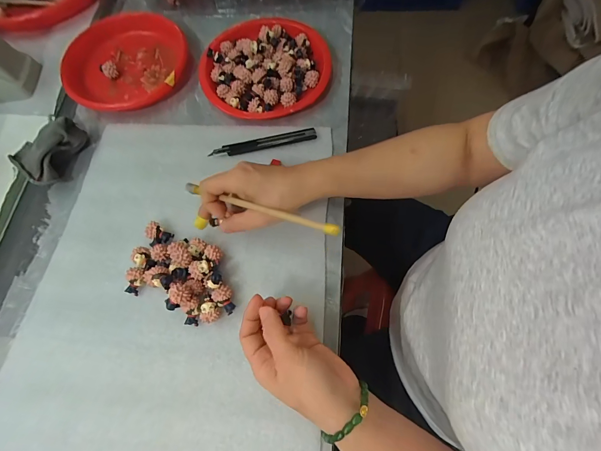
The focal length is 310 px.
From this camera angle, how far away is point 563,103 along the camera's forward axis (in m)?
0.233

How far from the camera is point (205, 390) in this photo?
0.312 metres

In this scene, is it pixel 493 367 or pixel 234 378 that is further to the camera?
pixel 234 378

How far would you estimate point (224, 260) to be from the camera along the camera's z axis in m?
0.356

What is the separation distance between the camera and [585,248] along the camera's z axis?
18.0 cm

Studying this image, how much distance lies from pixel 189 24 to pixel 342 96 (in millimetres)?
277

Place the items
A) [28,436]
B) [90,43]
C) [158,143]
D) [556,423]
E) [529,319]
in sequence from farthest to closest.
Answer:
[90,43] → [158,143] → [28,436] → [529,319] → [556,423]

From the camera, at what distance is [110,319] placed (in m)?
0.343

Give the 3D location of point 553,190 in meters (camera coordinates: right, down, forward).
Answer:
(0.167, -0.023, 0.206)

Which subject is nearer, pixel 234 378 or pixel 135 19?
pixel 234 378

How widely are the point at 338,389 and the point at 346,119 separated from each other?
32.9 cm

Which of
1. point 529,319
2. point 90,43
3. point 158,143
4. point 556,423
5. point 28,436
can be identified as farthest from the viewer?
point 90,43

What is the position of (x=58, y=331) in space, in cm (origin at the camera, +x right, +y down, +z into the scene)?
(-26.6, 11.6, 34.2)

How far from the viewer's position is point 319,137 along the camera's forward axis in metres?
0.408

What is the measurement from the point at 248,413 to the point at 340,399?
11.5 cm

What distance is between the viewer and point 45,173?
15.19 inches

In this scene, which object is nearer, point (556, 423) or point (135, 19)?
point (556, 423)

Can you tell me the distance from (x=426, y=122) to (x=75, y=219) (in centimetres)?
159.5

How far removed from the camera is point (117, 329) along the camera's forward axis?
33.8 cm

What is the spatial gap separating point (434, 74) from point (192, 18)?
47.76 inches

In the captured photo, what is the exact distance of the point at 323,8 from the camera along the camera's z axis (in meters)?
0.495

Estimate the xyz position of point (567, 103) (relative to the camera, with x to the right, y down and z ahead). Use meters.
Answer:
(0.196, -0.090, 0.229)

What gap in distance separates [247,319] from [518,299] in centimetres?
21.4
